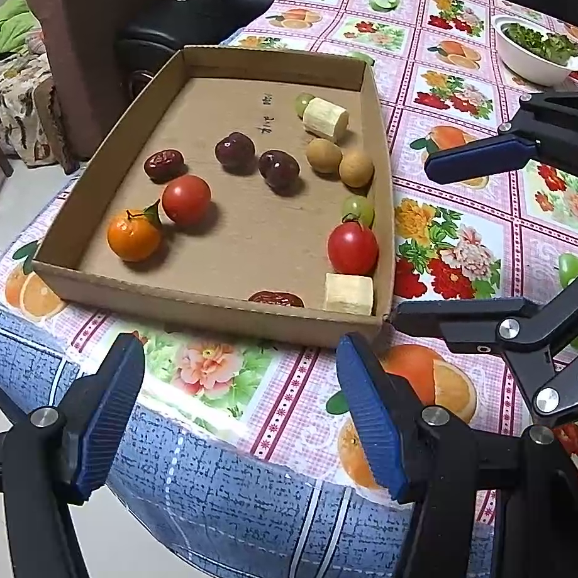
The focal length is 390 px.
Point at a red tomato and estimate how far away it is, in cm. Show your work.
Position in the image: (351, 242)
Edges: (327, 247), (378, 247)
Apparent size = 378 - 327 = 51 px
Real size ~ 3.0 cm
Distance from the camera = focal length * real size / apparent size = 390 * 3.0 / 51 = 22.9 cm
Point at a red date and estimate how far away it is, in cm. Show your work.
Position in the image: (162, 165)
Edges: (146, 174), (182, 156)
Apparent size = sqrt((182 - 146)**2 + (174 - 156)**2) = 40 px
Real size ~ 3.1 cm
Distance from the camera = focal length * real size / apparent size = 390 * 3.1 / 40 = 30.2 cm
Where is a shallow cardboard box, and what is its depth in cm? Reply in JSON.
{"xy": [260, 239], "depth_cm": 25.6}
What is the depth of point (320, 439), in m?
0.169
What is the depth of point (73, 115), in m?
1.420
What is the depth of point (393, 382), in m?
0.088
